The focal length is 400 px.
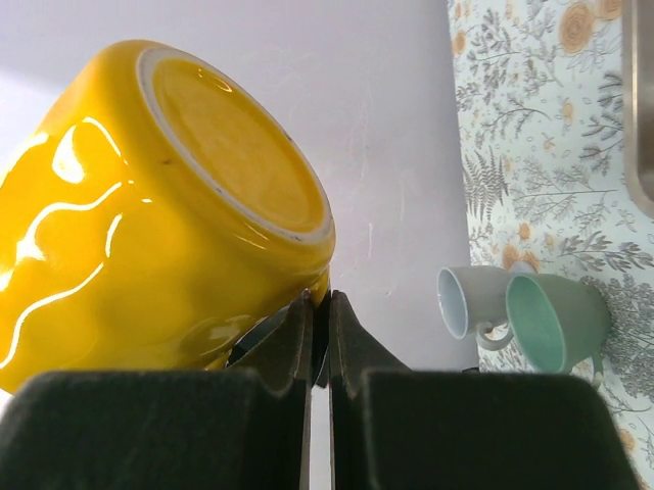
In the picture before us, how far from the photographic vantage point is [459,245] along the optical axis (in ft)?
2.186

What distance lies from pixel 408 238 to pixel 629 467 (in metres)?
0.639

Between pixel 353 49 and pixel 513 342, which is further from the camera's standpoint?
pixel 353 49

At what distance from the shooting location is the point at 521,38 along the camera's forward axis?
15.96 inches

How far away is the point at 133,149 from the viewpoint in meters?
0.083

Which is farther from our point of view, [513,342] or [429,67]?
[429,67]

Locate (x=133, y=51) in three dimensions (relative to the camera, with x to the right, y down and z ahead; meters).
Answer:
(-0.047, -0.048, 0.097)

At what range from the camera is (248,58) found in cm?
59.1

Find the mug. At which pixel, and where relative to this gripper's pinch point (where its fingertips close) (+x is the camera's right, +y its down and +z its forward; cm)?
(153, 235), offset (-3.7, -2.2, -6.2)

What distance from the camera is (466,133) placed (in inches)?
22.22

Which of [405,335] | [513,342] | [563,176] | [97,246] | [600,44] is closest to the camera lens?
[97,246]

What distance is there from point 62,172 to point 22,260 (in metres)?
0.028

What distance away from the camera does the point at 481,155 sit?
0.531m

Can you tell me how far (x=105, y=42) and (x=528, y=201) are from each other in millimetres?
608

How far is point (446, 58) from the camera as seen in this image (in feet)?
2.000

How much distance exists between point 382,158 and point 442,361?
0.369 m

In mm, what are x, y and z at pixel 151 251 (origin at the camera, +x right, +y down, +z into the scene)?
(-39, 0, 89)

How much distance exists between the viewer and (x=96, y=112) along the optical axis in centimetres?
8.5
